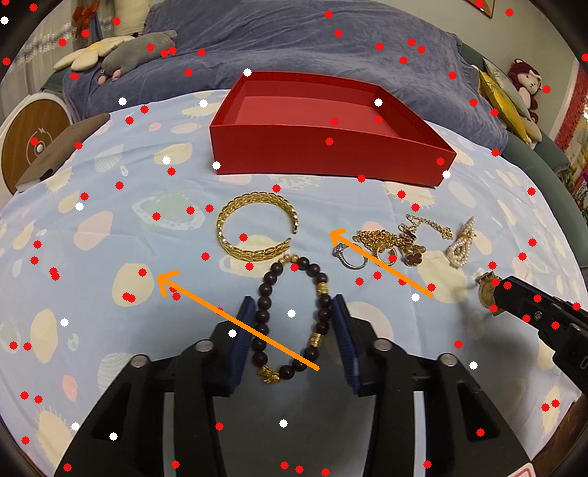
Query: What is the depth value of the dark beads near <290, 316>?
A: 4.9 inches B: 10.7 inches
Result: A
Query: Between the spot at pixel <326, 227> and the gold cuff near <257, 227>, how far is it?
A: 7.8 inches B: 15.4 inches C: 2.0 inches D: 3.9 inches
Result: C
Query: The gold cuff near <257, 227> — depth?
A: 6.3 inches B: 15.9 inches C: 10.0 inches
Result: A
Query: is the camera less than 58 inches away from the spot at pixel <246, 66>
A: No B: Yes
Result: B
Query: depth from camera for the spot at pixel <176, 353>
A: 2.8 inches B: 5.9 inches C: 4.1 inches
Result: C
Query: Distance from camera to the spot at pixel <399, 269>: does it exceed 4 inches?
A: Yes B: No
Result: A
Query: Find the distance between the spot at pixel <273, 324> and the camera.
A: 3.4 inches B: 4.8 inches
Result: B
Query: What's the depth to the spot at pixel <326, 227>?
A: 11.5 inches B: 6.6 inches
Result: B
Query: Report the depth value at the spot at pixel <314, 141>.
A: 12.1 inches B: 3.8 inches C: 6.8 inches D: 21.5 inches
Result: C
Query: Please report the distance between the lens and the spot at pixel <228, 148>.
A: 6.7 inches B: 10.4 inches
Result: A
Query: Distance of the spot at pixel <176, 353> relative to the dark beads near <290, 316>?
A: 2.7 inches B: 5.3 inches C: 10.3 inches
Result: A
